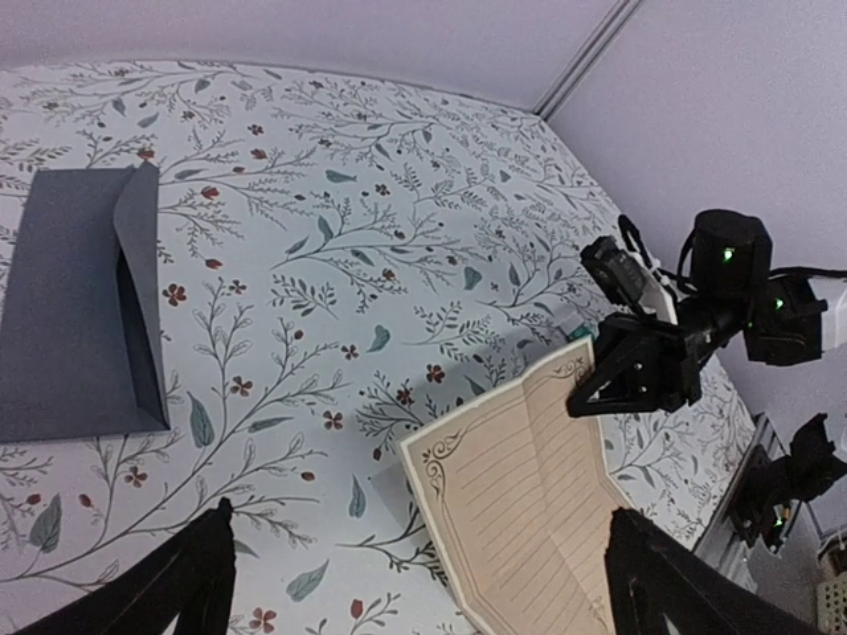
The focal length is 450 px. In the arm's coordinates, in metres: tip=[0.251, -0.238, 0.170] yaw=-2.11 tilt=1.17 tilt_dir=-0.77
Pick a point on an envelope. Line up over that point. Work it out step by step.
Envelope: at (81, 343)
Where the gripper would land: (275, 572)
Offset right in the picture ≈ -0.144 m
Offset up in the picture ≈ 0.105 m
Picture right, in the arm's axes = (cos(yaw), sin(yaw)) = (cos(-2.11), sin(-2.11)) = (-0.513, -0.858)
Picture up, in the arm's axes = (-sin(yaw), cos(yaw)) = (0.858, -0.513)
Move = offset right × picture right + offset up × picture up = -0.144 × (-0.513, -0.858) + 0.105 × (0.858, -0.513) = (0.164, 0.070) m
Goal = tip + move = (0.251, -0.238) + (0.164, 0.070) = (0.415, -0.168) m
Length of the move = √(0.164² + 0.070²) = 0.178 m
Lined up before moving (within 0.02 m)? 0.178 ≥ 0.02, so no
